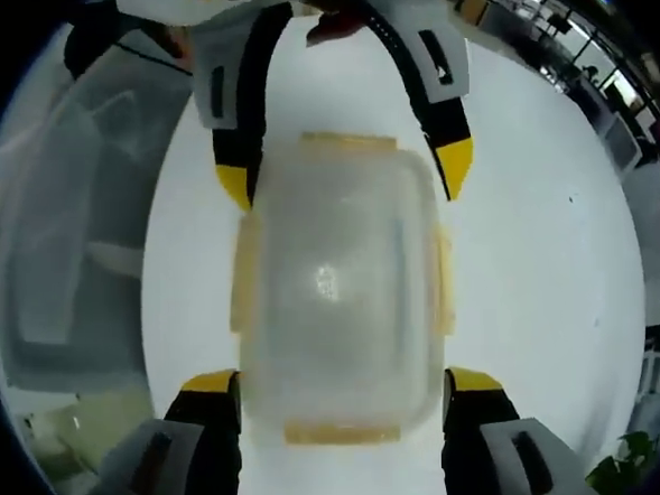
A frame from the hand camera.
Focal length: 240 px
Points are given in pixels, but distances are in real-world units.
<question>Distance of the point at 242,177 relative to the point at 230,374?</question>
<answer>9.9 cm</answer>
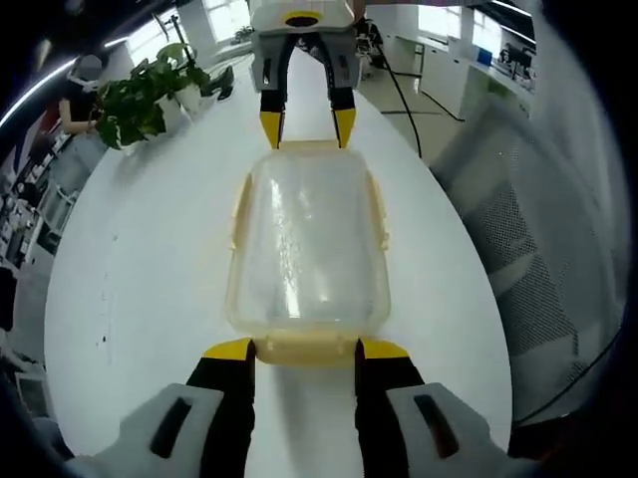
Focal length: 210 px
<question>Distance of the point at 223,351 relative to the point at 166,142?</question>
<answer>61.7 cm</answer>
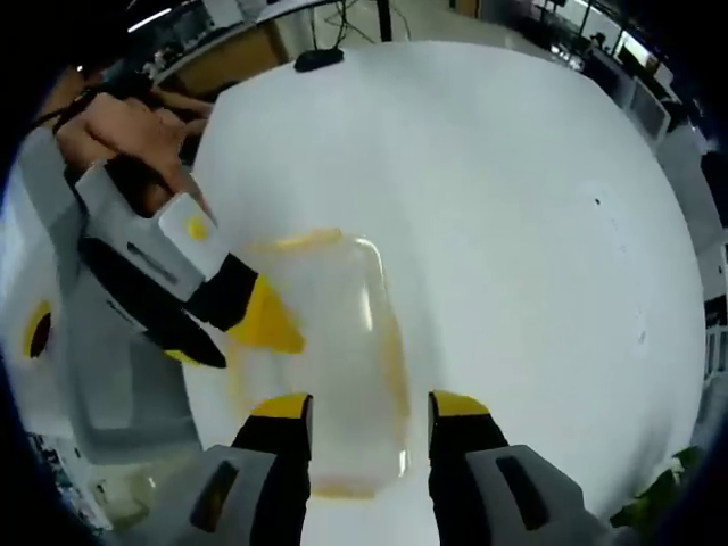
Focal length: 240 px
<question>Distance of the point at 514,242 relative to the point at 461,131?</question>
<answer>16.2 cm</answer>
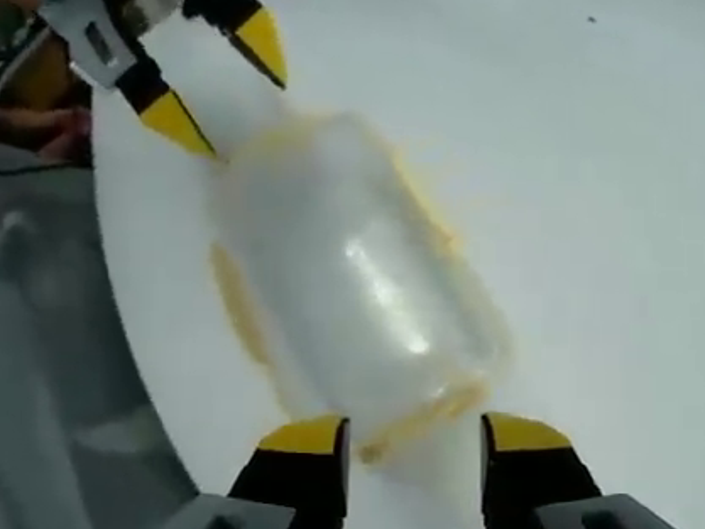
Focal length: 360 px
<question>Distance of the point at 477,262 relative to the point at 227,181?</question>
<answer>21.1 cm</answer>
